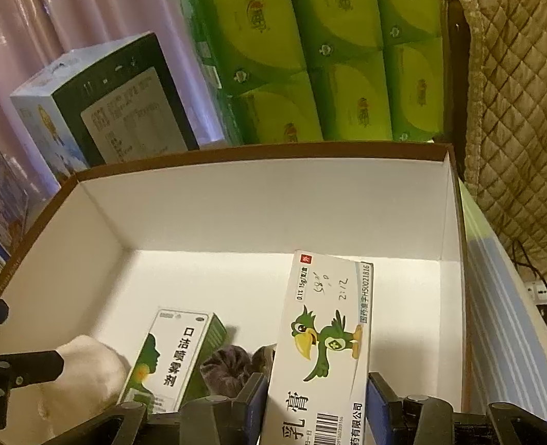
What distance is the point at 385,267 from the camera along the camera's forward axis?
0.318 metres

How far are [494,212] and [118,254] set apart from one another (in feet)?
1.772

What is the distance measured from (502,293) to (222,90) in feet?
0.973

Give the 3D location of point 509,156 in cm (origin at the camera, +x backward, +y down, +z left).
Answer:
(-48.0, -10.9, -33.5)

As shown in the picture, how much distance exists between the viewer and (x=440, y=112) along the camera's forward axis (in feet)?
1.412

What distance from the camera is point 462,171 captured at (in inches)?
20.53

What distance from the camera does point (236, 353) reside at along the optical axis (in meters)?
0.265

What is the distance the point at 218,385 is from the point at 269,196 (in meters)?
0.151

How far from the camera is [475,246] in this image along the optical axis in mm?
312

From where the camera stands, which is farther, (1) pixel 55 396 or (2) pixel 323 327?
(1) pixel 55 396

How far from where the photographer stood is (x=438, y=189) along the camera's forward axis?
25.6 centimetres

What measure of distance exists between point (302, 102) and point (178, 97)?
145 mm

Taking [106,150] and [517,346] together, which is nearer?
[517,346]

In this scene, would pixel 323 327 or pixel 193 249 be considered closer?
pixel 323 327

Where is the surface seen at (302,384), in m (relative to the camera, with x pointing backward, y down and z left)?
(-0.122, 0.055, -0.009)

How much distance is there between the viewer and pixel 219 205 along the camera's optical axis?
334 millimetres

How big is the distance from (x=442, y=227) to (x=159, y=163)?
236 millimetres

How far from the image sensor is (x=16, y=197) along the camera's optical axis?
1.859ft

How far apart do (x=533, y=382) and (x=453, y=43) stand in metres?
0.401

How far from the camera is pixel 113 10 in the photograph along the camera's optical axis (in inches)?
43.03

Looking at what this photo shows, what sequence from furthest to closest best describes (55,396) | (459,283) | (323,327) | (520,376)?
1. (55,396)
2. (520,376)
3. (459,283)
4. (323,327)

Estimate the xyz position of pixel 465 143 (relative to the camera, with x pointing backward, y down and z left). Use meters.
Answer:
(-0.495, -0.122, -0.267)

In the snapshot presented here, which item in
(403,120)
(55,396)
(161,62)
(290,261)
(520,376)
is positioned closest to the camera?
(520,376)
